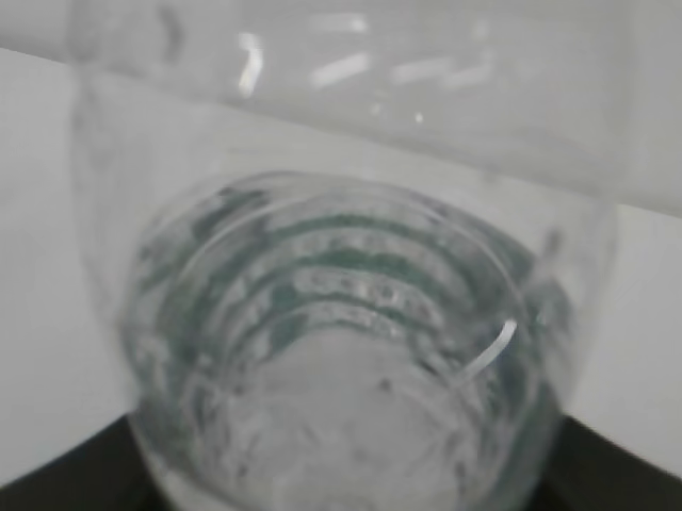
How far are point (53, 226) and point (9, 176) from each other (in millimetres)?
82

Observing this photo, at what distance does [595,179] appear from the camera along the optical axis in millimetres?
400

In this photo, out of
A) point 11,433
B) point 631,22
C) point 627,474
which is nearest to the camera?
point 627,474

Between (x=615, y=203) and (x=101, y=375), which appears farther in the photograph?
(x=615, y=203)

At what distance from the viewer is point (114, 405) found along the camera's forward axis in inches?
9.19

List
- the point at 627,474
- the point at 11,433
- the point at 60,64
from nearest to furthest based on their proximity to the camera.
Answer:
1. the point at 627,474
2. the point at 11,433
3. the point at 60,64

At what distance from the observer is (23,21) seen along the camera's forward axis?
22.29 inches

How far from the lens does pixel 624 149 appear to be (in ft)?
1.273

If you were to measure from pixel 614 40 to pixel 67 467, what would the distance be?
393 millimetres

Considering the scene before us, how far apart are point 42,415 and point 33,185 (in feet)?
0.671

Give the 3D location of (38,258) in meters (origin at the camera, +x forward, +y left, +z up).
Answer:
(0.311, 0.179, -0.013)

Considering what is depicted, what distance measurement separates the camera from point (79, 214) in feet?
1.130

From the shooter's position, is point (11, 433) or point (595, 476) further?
point (11, 433)

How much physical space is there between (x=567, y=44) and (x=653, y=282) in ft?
0.557

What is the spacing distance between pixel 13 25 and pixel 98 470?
0.658 meters

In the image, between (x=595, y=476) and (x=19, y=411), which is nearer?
(x=595, y=476)

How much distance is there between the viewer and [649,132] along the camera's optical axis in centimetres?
37.6

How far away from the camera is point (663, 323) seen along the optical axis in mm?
295

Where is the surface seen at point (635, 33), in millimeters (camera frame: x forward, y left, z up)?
(346, -192, 133)

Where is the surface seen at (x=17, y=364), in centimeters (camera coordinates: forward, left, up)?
(24.9, 15.4, -6.1)

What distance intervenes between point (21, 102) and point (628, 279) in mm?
517

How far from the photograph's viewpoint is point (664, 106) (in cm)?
36.3

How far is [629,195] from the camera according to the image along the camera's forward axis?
0.407 metres
